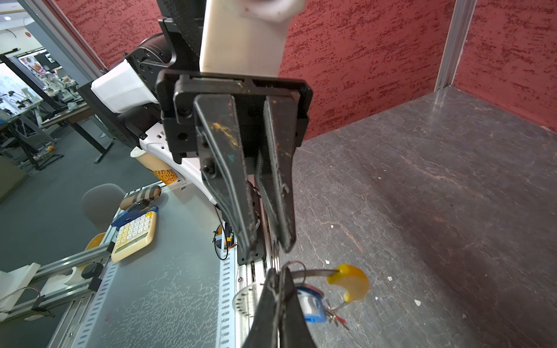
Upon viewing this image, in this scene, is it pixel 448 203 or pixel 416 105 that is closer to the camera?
pixel 448 203

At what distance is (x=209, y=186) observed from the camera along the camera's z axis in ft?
0.425

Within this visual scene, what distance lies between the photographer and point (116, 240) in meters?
0.622

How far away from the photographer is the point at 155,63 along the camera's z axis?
0.205m

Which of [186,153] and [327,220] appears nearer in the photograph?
[186,153]

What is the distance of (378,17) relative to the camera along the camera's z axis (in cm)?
55.9

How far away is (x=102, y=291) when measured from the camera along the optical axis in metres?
0.535

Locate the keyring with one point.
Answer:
(314,272)

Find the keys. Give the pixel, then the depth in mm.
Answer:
[338,318], 347 mm

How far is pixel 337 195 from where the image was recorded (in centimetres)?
51.7

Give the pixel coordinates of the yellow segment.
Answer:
(350, 283)

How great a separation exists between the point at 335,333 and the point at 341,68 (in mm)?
650

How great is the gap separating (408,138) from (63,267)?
3.712 ft

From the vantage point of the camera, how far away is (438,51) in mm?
648

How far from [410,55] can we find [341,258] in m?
0.649

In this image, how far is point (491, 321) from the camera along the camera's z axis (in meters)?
0.292

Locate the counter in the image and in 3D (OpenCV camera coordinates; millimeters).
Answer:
[421, 211], at (320, 87, 426)

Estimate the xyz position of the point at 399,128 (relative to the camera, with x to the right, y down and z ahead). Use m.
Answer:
(0.389, -0.119, 0.613)

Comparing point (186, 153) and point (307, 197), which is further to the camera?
point (307, 197)

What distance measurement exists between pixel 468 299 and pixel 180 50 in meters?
0.523

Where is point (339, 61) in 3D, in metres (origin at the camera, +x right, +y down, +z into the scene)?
(0.203, -0.318, 0.615)
